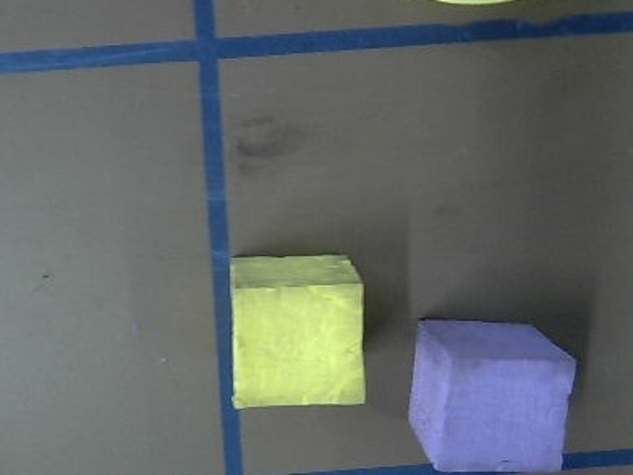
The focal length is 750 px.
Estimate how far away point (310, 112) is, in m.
0.37
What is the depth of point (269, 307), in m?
0.34
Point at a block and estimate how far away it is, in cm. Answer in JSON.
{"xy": [494, 383], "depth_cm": 34.7}
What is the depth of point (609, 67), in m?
0.37
